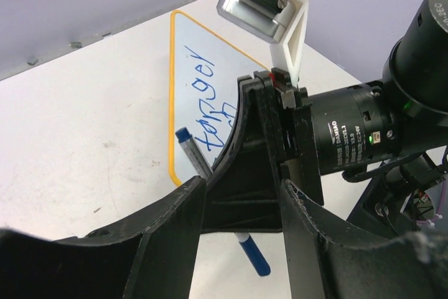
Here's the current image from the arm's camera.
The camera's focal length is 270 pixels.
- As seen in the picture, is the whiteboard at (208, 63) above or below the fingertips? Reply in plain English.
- In the picture, the whiteboard at (208, 63) is above the fingertips.
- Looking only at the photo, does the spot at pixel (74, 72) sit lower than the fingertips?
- No.
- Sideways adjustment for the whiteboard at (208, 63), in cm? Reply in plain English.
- The left-right offset of the whiteboard at (208, 63) with respect to the end effector is 8 cm to the left.
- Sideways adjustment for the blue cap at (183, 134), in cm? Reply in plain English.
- The left-right offset of the blue cap at (183, 134) with respect to the end effector is 4 cm to the left.
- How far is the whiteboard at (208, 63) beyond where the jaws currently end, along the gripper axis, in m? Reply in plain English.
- Counting only the direction the gripper points, the whiteboard at (208, 63) is ahead of the jaw tips by 0.35 m.
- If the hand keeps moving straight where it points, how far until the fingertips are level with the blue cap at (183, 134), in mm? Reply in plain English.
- The along-axis distance from the fingertips to the blue cap at (183, 134) works out to 40 mm.
